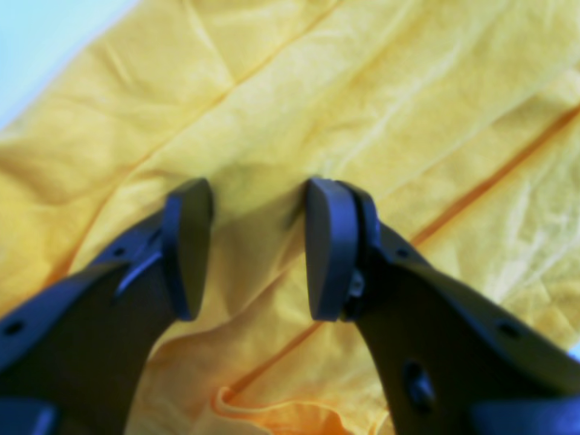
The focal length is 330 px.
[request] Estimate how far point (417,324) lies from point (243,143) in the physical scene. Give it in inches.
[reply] 3.0 in.
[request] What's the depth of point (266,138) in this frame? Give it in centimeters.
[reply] 11.4 cm.
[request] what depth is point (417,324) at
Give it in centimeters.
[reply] 7.5 cm.
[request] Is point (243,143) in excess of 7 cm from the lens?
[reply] Yes.
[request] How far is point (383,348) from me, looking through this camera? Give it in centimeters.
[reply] 8.9 cm.
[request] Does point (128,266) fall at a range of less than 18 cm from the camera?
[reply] Yes.
